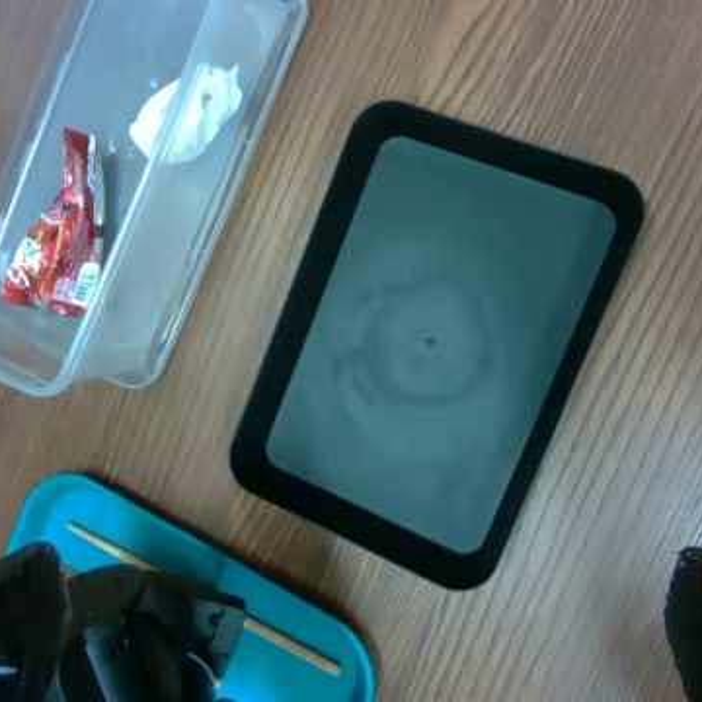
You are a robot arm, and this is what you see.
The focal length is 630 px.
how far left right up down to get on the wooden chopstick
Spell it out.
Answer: six centimetres to the left, thirty-one centimetres down
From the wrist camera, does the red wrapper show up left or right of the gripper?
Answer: left
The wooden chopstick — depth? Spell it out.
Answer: forty-five centimetres
